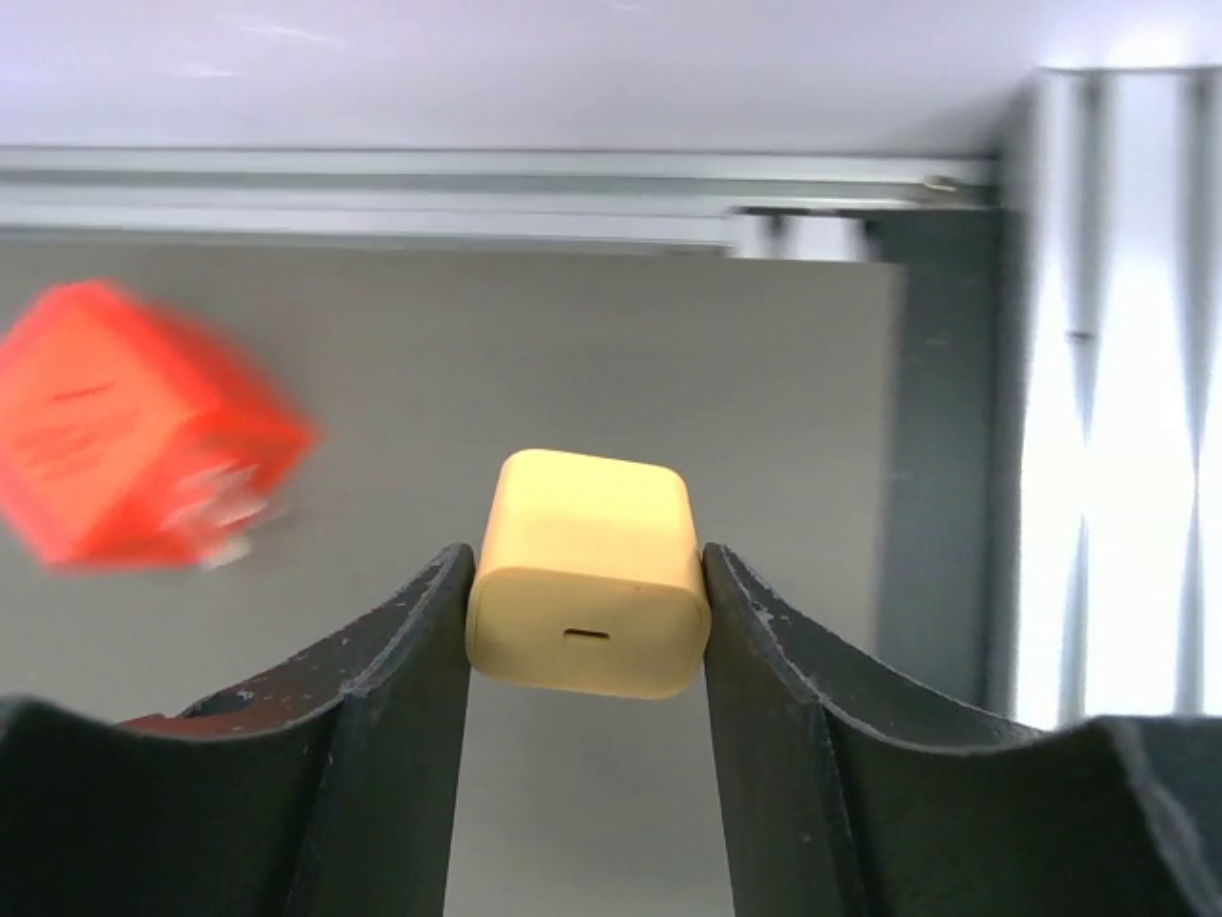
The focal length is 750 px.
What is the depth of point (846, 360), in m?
0.231
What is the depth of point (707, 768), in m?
0.223
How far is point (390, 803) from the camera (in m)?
0.082
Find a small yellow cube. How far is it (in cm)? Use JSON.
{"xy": [583, 524], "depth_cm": 14.0}
